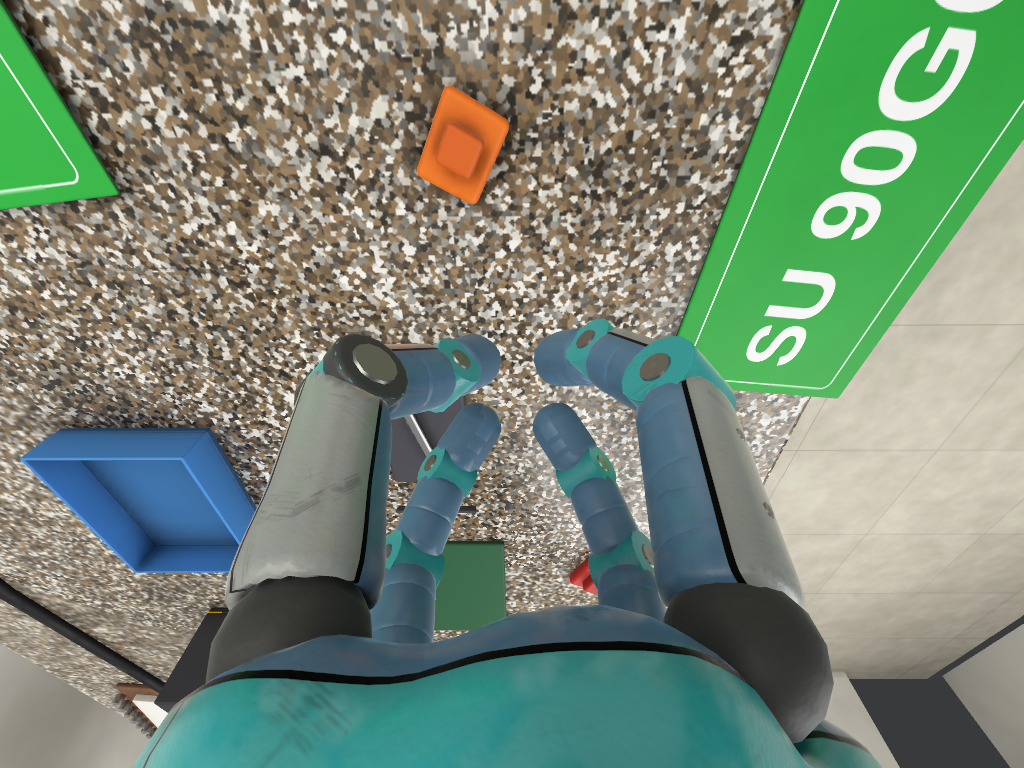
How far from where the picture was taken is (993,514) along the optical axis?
1652mm

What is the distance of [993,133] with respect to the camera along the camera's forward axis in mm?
235

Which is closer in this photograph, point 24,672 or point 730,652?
point 730,652

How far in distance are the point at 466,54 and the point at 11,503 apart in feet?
2.119

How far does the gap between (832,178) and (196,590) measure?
803 millimetres

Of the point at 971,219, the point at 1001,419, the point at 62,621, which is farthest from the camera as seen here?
the point at 1001,419

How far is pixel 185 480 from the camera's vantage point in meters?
0.406

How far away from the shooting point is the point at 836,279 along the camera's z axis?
286 mm

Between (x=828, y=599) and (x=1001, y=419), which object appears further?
(x=828, y=599)

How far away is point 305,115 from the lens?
0.234 metres

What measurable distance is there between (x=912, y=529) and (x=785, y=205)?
2236 millimetres

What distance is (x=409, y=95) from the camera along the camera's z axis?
0.749 feet

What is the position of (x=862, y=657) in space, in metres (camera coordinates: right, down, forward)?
(2.146, 1.675, 2.459)

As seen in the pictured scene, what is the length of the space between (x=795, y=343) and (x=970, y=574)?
2.701 m

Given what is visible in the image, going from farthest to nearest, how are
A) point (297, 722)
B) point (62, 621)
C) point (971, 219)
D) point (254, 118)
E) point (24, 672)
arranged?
point (24, 672) → point (971, 219) → point (62, 621) → point (254, 118) → point (297, 722)

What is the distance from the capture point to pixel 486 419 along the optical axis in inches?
4.95

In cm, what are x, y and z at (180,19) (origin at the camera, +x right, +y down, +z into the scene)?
(-17.3, -19.0, 21.0)

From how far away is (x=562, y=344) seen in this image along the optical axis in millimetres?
104

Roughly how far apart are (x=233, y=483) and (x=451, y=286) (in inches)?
12.26

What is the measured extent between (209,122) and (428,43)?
5.42 inches

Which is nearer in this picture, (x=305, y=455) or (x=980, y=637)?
(x=305, y=455)

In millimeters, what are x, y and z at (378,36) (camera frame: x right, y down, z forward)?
(-71, -185, 214)

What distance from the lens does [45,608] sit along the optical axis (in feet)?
1.882
